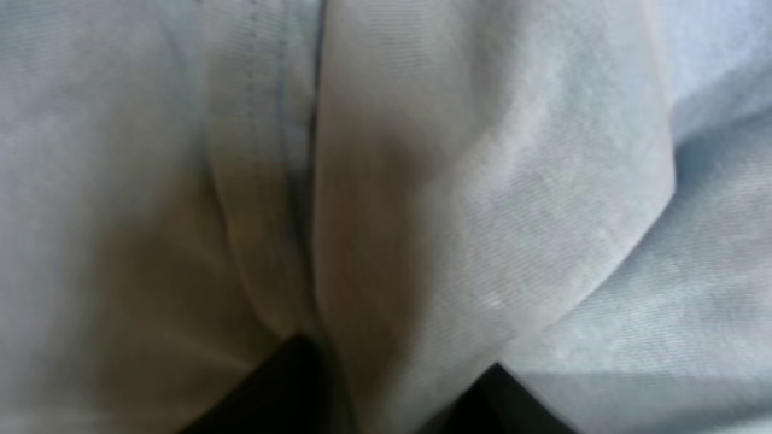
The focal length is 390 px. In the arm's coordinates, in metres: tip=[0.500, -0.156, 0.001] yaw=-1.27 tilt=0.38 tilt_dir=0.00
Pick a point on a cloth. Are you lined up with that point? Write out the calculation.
Cloth: at (446, 185)
Going straight down, the gripper lands at: (383, 356)
Error right in the picture ≈ 0.013 m
Error up in the picture ≈ 0.041 m
Picture right, in the arm's axes = (cos(yaw), sin(yaw)) = (cos(-1.27), sin(-1.27)) = (0.296, -0.955)
Picture up, in the arm's axes = (-sin(yaw), cos(yaw)) = (0.955, 0.296)
Move = error right * picture right + error up * picture up = 0.013 * (0.296, -0.955) + 0.041 * (0.955, 0.296) = (0.043, 0.000) m
Target = tip + move = (0.500, -0.156) + (0.043, 0.000) = (0.543, -0.156) m
Length of the move = sqrt(0.043^2 + 0.000^2) = 0.043 m
Lined up (within 0.02 m)? 0.043 >= 0.02, so no
